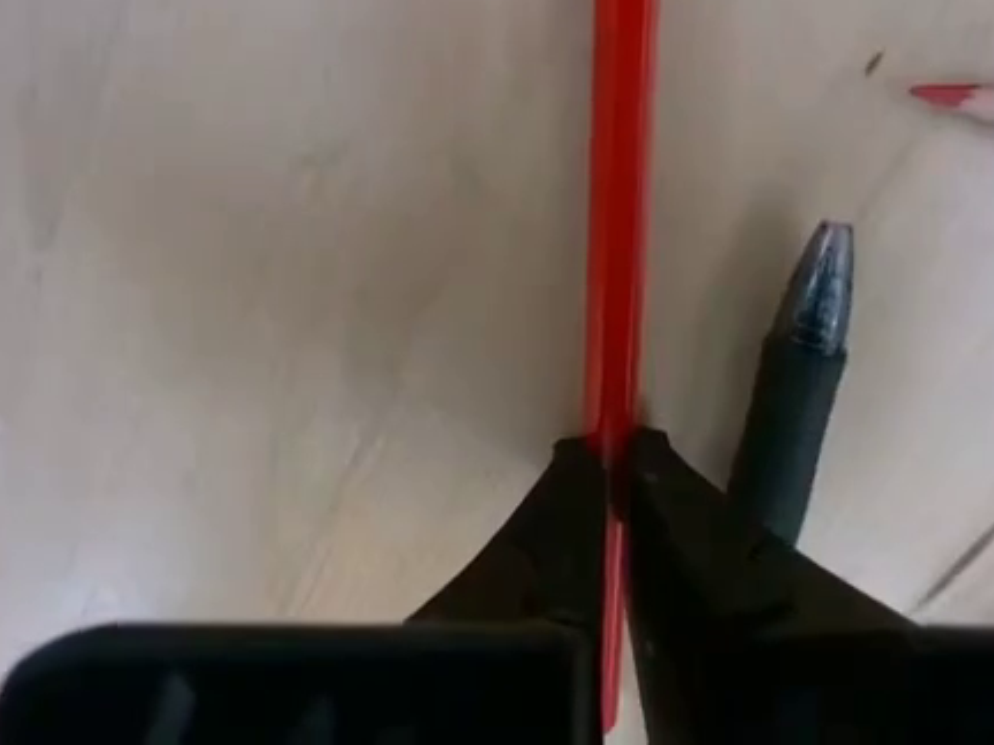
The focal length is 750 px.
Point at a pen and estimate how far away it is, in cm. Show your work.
Location: (797, 378)
Edge pixels: (759, 368), (836, 389)
Size in pixels = sqrt((836 - 759)**2 + (389 - 368)**2) = 80 px
True size ~ 1.0 cm
Distance = focal length * true size / size in pixels = 750 * 1.0 / 80 = 9.4 cm
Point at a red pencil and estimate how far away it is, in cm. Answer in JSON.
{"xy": [620, 171], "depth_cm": 8.5}
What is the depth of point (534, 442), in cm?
10.1
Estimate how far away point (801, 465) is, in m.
0.10
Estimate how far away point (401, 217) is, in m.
0.09
